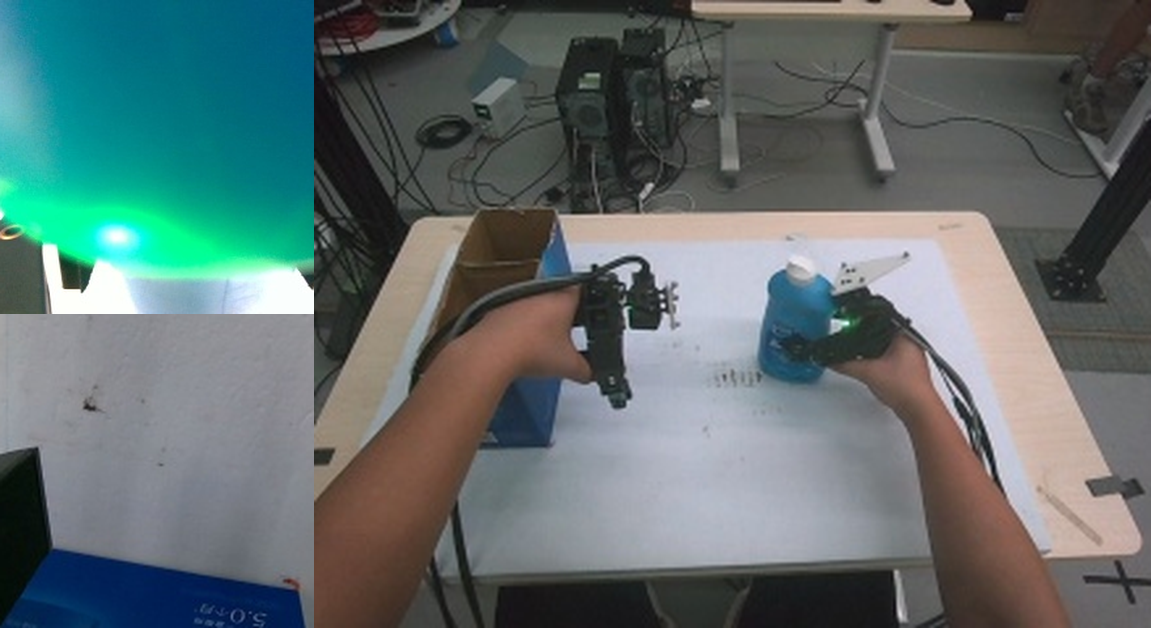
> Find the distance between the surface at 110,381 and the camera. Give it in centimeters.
20.4 cm.
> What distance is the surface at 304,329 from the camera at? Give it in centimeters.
18.0 cm.
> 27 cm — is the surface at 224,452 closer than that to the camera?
Yes.
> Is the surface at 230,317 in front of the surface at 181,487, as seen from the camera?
Yes.
